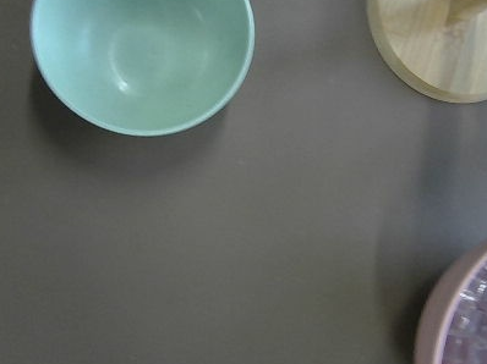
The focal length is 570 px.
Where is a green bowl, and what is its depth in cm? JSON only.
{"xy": [141, 27], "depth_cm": 39.2}
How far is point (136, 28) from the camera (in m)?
0.391
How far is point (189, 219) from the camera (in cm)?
40.0
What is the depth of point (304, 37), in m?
0.423
